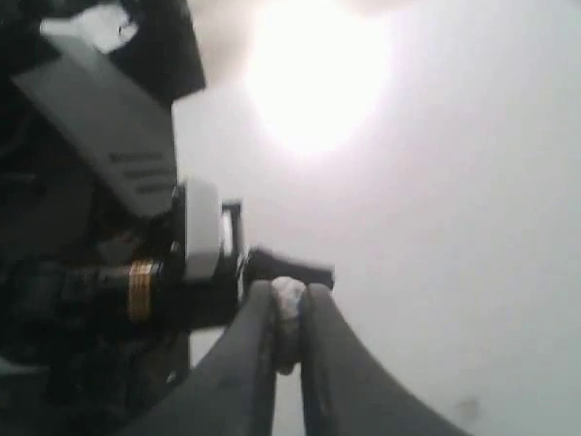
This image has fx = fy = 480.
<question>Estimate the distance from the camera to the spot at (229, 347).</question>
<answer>Depth: 8.7 cm.</answer>
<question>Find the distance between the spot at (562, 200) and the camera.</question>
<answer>Close to 59.7 cm.</answer>
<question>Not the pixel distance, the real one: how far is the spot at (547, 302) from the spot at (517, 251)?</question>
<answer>~6.9 cm</answer>
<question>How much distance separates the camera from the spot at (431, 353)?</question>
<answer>Somewhere near 53.0 cm.</answer>
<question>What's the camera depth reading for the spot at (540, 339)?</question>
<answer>About 50.7 cm from the camera.</answer>
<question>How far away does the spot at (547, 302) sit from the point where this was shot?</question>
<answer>It's about 52.8 cm away.</answer>
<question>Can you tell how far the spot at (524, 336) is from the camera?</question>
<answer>Close to 51.3 cm.</answer>
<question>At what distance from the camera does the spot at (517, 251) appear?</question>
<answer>Approximately 57.4 cm.</answer>
